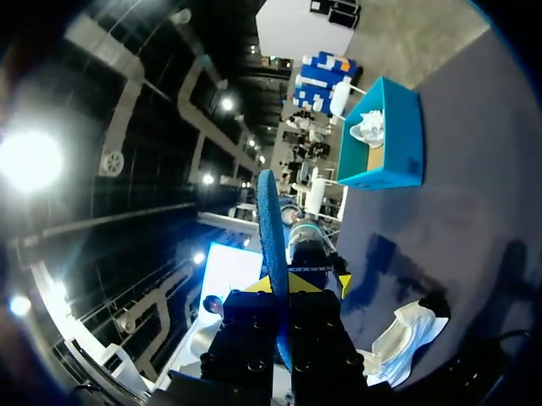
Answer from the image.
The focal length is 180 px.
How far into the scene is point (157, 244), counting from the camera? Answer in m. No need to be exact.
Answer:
4.33 m
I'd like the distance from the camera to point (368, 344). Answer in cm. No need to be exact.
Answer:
39 cm
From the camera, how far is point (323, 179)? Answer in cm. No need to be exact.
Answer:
206 cm
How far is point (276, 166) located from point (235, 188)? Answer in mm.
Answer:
1917 mm
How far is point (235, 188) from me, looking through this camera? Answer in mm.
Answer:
7034 mm
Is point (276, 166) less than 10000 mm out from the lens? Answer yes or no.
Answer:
yes
